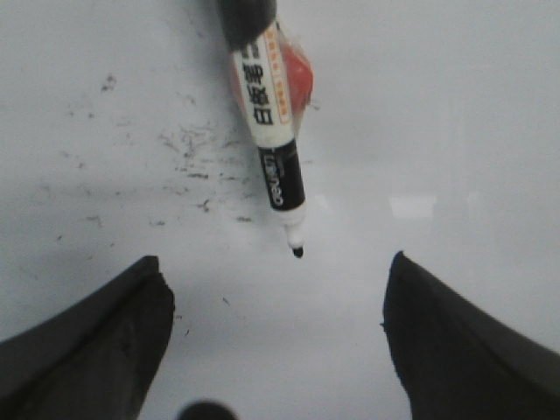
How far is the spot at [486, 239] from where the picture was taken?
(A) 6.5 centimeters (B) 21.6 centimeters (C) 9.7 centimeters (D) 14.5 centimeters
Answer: (B)
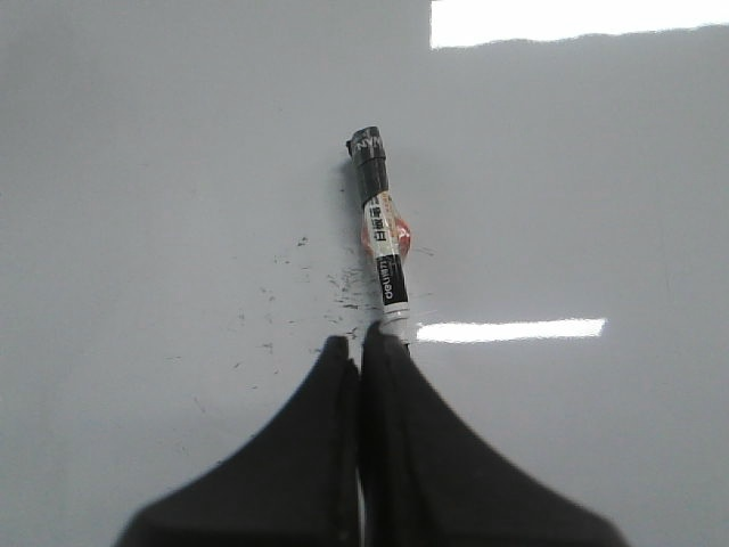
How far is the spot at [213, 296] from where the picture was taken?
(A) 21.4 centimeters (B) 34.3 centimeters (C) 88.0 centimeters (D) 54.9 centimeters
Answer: (B)
